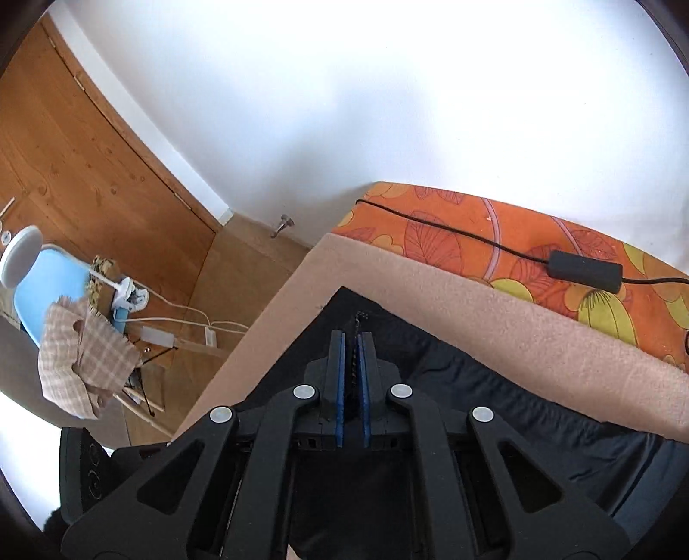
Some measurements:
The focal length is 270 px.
Compare the depth of the wooden floor at (x=241, y=266) and the orange flowered sheet at (x=474, y=227); which is closer to the camera?
A: the orange flowered sheet B: the wooden floor
A

Depth estimate for the spot at pixel (x=466, y=274), please.
A: 38.0cm B: 22.5cm
B

Find the distance between the pants at (x=473, y=379) and the camera.
A: 32.7cm B: 8.2cm C: 16.3cm
C

Which one is closer to the lens, the spot at pixel (x=366, y=360) or the spot at pixel (x=460, y=207), in this image?
A: the spot at pixel (x=460, y=207) B: the spot at pixel (x=366, y=360)
B

